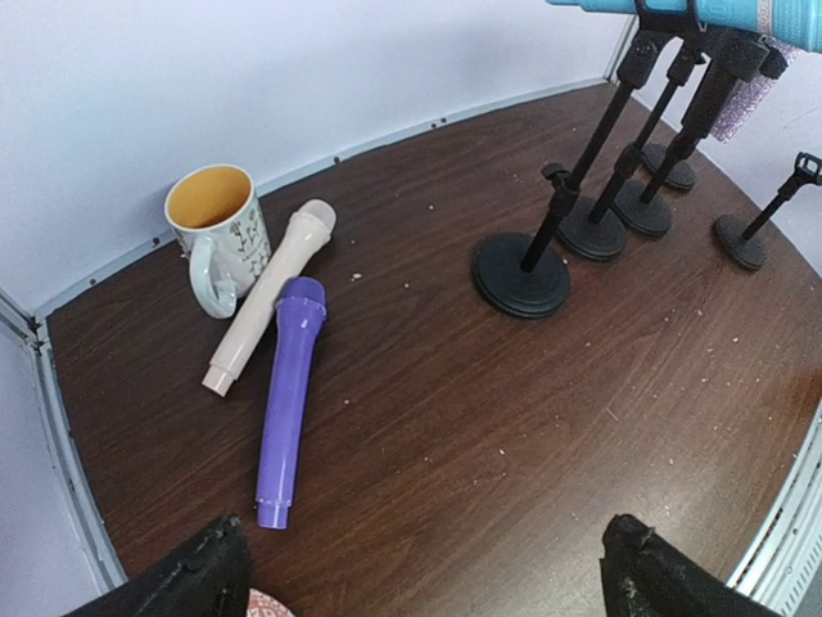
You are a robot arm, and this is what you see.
Find the left/right offset of the cream microphone near (x=312, y=221) relative to the tips of the gripper. Give it in millimeters. Positive means right. -121
What distance is the mug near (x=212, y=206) from the robot's fingertips (millimeters)? 405
Given the gripper's current pointing direction, how far ahead of the fingertips is the cream microphone near (x=312, y=221) (millimeters)? 381
Looking down the gripper's axis, how far ahead of the tips is the purple microphone near (x=301, y=307) (millimeters)? 295
Quick one: is the purple microphone near (x=301, y=307) leftward of the tool tip? Yes
